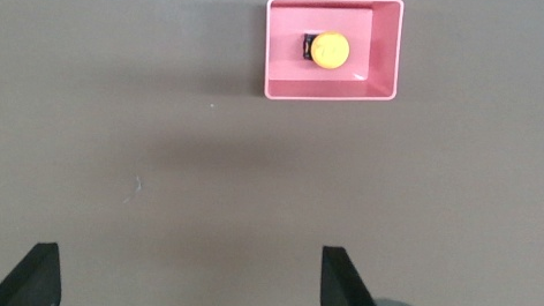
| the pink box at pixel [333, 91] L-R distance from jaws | 13.9 cm to the right |
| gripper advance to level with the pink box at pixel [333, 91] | 35.1 cm |
